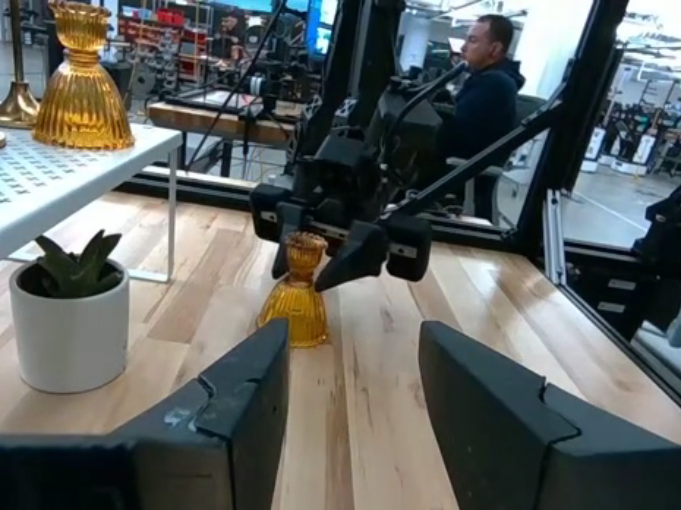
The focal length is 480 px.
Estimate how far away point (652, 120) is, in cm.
328.2
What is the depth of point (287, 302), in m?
0.43
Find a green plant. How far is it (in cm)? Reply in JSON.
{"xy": [81, 277], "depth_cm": 32.8}
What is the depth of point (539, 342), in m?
0.53
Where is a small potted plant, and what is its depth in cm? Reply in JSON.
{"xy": [71, 308], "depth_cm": 31.0}
